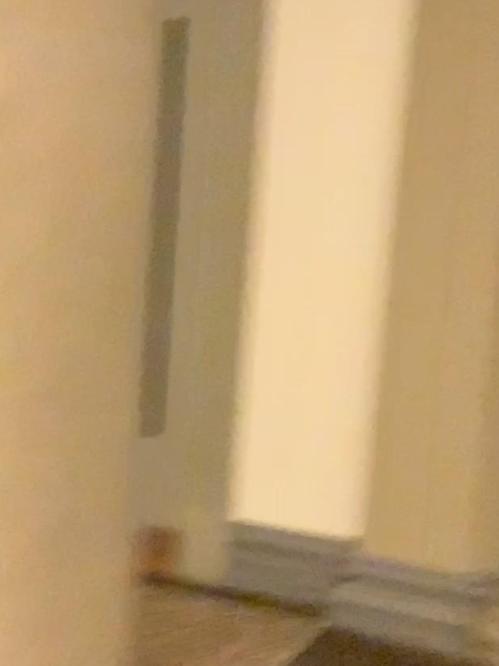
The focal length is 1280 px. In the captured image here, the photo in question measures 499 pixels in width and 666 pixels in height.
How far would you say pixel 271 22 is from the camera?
401 centimetres

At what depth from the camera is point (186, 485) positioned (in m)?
4.28

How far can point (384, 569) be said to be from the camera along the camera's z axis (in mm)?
3966

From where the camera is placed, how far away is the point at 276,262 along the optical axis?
4.10 meters

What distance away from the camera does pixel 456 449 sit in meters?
3.88

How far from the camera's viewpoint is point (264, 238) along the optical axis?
161 inches

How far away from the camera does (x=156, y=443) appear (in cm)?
437

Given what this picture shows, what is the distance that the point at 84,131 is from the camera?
5.16 feet

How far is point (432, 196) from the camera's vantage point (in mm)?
3785
